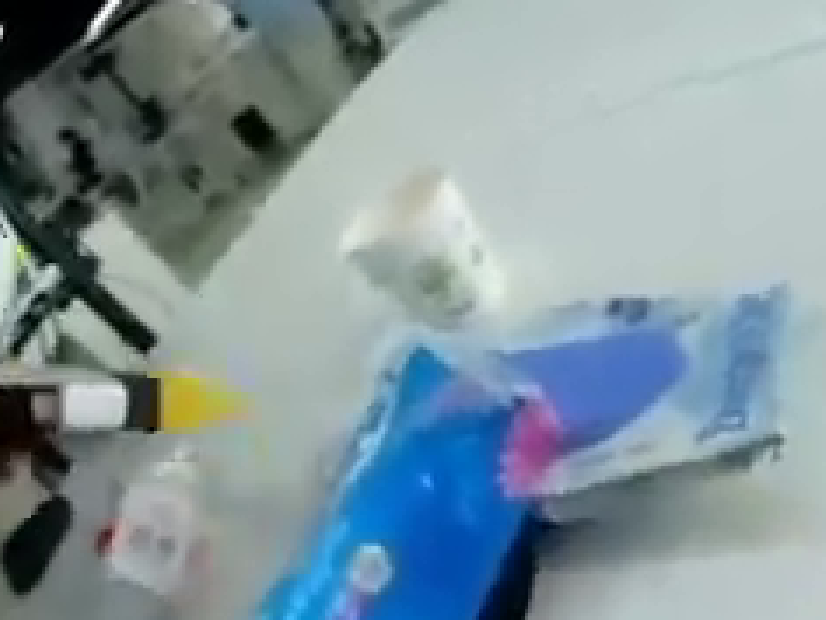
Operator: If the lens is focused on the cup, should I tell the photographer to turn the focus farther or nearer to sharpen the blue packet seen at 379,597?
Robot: nearer
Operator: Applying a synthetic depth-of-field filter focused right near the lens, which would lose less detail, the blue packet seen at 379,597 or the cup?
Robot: the blue packet
